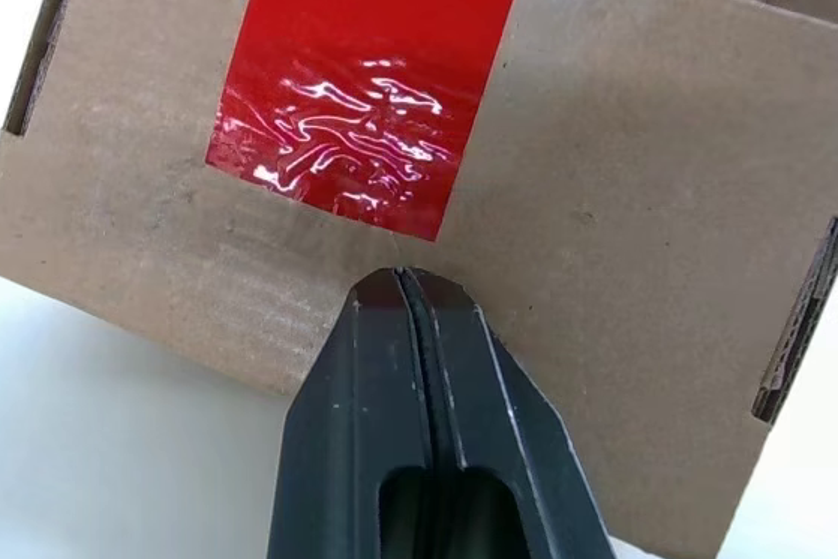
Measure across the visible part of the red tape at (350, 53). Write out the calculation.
Real size ≈ 4.3 cm
Endpoints: (243, 20), (482, 94)
Size in the image = sqrt((482 - 243)^2 + (94 - 20)^2) = 250 px
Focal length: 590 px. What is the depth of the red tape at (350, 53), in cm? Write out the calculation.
Depth = focal length * real size / size in the image = 590 * 4.3 / 250 = 10.1 cm
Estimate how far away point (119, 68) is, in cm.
10.3
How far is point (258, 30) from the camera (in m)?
0.101
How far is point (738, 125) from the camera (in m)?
0.090
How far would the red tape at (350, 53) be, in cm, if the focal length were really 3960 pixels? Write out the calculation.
Depth = focal length * real size / size in the image = 3960 * 4.3 / 250 = 68.1 cm
